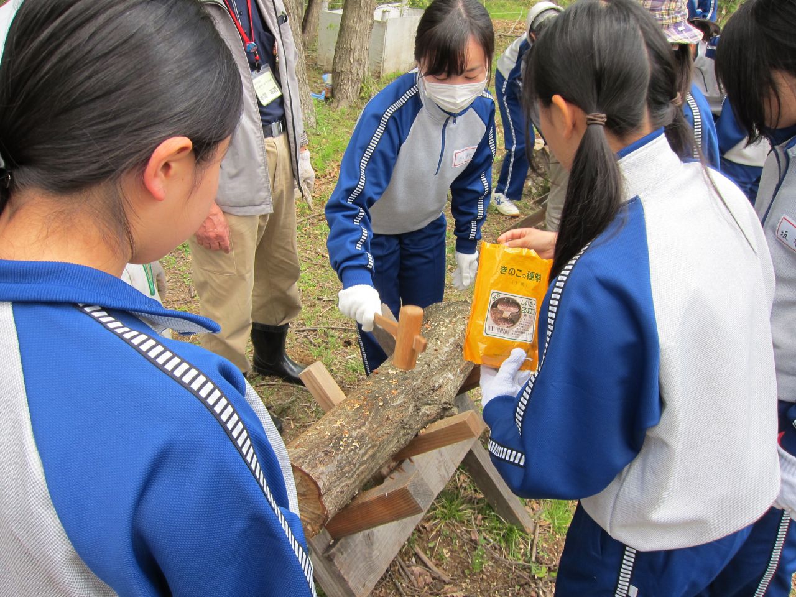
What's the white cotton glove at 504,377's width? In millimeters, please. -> Somewhere near 105 mm.
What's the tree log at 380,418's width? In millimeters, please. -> Somewhere near 144 mm.
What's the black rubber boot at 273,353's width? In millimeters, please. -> Somewhere near 111 mm.
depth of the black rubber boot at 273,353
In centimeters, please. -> Depth: 232.1 cm.
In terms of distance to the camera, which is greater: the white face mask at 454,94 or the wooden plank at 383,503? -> Probably the white face mask.
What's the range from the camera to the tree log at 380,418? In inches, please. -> That's 60.3 in.
